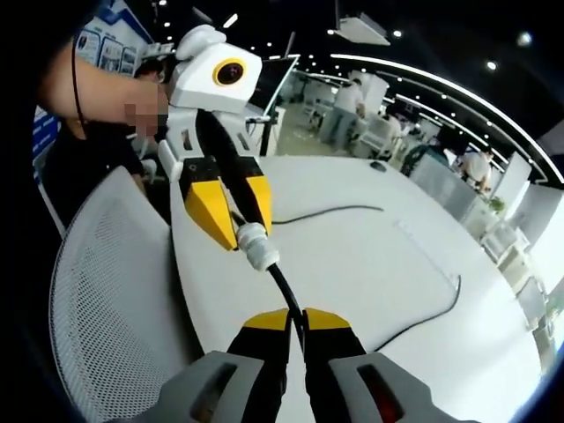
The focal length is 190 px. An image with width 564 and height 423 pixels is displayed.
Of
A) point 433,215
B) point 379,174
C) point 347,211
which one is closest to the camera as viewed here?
point 347,211

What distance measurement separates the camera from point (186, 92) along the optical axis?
0.103 m

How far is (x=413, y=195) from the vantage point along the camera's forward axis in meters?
0.783

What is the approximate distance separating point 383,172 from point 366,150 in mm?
2285

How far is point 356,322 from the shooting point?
0.854ft

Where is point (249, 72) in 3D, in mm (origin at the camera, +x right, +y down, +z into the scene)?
(-35, -126, 120)

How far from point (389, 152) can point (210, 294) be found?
338.9cm

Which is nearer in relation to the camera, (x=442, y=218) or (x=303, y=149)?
(x=442, y=218)

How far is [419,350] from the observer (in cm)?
21.8

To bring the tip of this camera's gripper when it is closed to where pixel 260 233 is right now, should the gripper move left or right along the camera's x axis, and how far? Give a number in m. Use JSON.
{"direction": "left", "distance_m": 0.023}

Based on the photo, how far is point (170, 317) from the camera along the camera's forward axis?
19.9 centimetres

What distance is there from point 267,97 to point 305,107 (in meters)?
4.844

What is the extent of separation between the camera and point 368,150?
2778mm

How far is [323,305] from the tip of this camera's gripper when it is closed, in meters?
0.177

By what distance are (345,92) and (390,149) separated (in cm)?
139.7

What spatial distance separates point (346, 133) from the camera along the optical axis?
325.7 centimetres

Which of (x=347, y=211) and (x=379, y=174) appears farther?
(x=379, y=174)

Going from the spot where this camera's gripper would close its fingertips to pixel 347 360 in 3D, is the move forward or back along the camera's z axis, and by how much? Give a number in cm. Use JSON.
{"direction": "back", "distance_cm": 7.5}

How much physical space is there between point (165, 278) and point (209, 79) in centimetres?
28.3

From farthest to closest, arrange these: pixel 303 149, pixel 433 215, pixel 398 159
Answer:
pixel 398 159 > pixel 303 149 > pixel 433 215

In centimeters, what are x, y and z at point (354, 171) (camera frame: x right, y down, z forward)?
(28.3, -21.2, 76.7)

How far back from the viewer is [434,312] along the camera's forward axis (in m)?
0.287

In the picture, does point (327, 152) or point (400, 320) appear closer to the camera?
point (400, 320)

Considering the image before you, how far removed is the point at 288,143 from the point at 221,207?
10.888 ft

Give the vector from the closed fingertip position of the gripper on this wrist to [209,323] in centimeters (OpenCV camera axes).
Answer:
(-11.6, 8.3, 8.6)

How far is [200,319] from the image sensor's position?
21.2 centimetres

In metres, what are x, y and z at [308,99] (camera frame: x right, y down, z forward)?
(0.542, -3.521, 4.621)
